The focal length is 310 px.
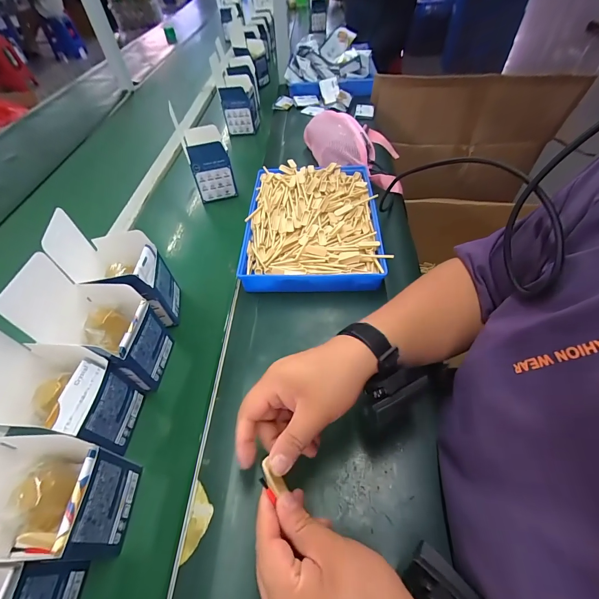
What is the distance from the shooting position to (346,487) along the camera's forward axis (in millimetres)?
338

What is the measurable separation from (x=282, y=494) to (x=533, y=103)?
1.227 meters

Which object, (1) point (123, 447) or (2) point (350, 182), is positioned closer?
(1) point (123, 447)

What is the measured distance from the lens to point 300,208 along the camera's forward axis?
58.2 cm

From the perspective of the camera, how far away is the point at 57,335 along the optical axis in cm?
36.0

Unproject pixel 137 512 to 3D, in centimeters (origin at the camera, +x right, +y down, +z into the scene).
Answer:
(-18.2, 23.9, 34.9)

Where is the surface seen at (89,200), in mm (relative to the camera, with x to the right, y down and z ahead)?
(-462, -219, 687)

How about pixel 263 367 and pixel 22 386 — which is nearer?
pixel 22 386

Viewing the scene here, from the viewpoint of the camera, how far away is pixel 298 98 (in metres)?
0.969

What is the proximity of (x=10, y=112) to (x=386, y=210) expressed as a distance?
2638mm

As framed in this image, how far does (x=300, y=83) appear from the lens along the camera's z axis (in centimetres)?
97.0

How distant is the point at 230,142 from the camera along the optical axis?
922 mm

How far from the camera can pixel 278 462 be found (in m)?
0.255

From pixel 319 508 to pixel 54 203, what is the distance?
0.740m

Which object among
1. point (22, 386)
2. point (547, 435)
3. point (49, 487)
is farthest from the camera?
point (22, 386)

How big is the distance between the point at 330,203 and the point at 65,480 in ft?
1.761

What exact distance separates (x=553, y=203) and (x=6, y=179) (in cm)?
109.5

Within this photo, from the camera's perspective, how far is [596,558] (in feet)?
0.560

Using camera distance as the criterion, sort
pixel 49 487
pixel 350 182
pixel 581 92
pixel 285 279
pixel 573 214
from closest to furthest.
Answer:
pixel 573 214, pixel 49 487, pixel 285 279, pixel 350 182, pixel 581 92

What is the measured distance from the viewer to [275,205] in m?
0.583

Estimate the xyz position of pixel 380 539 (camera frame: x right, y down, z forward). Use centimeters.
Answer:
(8.0, 23.5, 30.6)

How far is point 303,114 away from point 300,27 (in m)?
1.125

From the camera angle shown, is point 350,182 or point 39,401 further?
point 350,182
